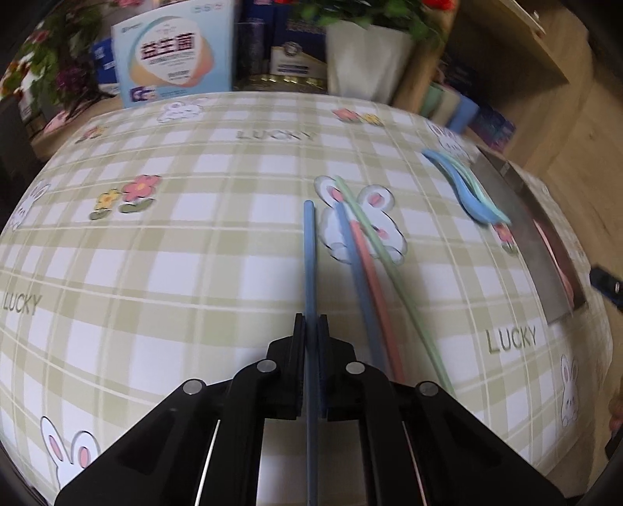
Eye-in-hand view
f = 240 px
The distance from the blue chopstick at (309,249) to the bench at (155,272) is 108 mm.
The camera sees the point at (214,189) at a depth of 188 mm.
The vector from the point at (183,114) to the point at (439,336) has a length of 408 mm.
Along the camera's viewing axis, the blue chopstick at (309,249) is 161 mm out.
The bench at (155,272) appears at a camera distance of 138 mm.
The depth at the point at (170,354) is 113 mm.
The distance between the lens and the point at (183,114) is 272 mm.
Between the point at (439,336) and the point at (119,336), the one more in the foreground is the point at (119,336).
